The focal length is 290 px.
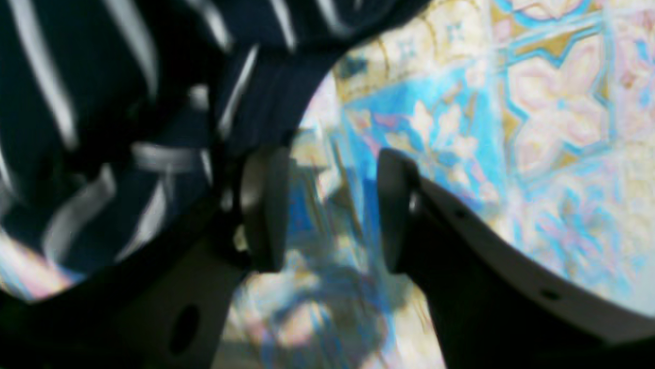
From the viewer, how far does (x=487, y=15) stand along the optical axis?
0.162 metres

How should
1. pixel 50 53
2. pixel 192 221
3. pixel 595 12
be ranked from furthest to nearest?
pixel 595 12, pixel 50 53, pixel 192 221

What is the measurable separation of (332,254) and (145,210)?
0.100 meters

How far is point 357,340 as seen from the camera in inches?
7.67

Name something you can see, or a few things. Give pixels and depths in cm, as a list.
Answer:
- T-shirt (64,98): 11.6 cm

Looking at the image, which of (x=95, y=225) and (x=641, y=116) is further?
(x=641, y=116)

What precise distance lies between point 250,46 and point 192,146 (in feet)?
0.169

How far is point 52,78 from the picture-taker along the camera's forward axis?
0.115 metres

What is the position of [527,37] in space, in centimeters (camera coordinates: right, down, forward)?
(11.7, -8.6, 17.0)

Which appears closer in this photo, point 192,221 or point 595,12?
point 192,221

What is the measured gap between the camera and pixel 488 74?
17.0 centimetres

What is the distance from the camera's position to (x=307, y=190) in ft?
0.536

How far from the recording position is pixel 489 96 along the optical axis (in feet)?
0.567

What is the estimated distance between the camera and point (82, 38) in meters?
0.120

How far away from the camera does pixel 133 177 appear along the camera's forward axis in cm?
12.9

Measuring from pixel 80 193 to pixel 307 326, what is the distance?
0.140 meters

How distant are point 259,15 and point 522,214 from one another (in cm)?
20.0

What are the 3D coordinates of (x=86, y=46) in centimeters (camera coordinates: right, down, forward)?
(-9.9, -5.7, 11.9)
